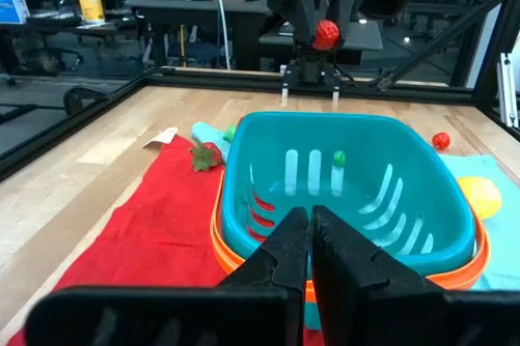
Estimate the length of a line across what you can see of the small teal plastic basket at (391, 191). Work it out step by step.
True span ≈ 15.6 cm
Edge pixels: (226, 178), (466, 202)
Span in pixels = √((466 - 226)² + (202 - 178)²) = 241 px
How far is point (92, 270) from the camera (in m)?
0.266
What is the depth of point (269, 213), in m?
0.345
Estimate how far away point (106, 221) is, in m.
0.325
